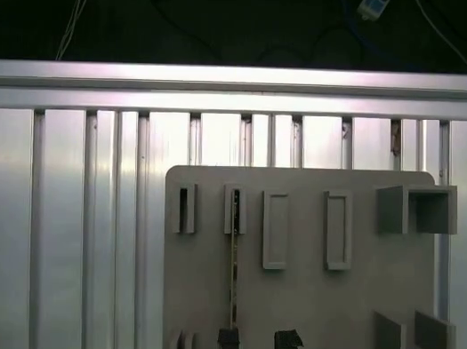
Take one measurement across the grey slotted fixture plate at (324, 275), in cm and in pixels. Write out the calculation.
True size ≈ 20.5 cm
Edges: (165, 291), (432, 293)
Size in the image = √((432 − 165)² + (293 − 291)²) = 267 px
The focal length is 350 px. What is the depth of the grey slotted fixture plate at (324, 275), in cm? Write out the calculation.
Depth = focal length × true size / size in the image = 350 × 20.5 / 267 = 26.9 cm
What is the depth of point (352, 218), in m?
0.268
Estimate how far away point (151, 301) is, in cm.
27.0
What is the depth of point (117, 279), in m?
0.270
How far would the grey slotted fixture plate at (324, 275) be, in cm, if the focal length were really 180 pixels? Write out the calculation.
Depth = focal length × true size / size in the image = 180 × 20.5 / 267 = 13.8 cm
